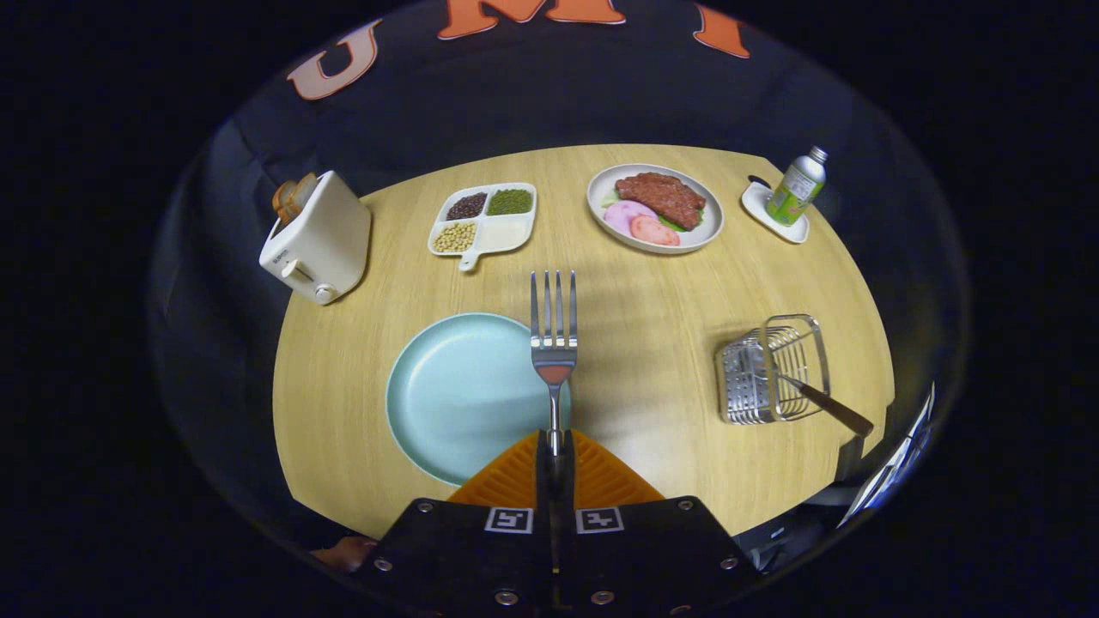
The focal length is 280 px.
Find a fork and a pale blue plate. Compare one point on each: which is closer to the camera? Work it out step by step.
Fork: pixel (555, 376), depth ≈ 14.8 cm
Pale blue plate: pixel (467, 396), depth ≈ 29.1 cm
Depths: 14.8 < 29.1
Answer: fork
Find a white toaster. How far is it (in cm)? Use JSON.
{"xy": [330, 256], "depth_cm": 30.3}
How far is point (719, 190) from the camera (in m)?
0.40
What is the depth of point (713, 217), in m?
0.35
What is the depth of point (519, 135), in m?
0.50
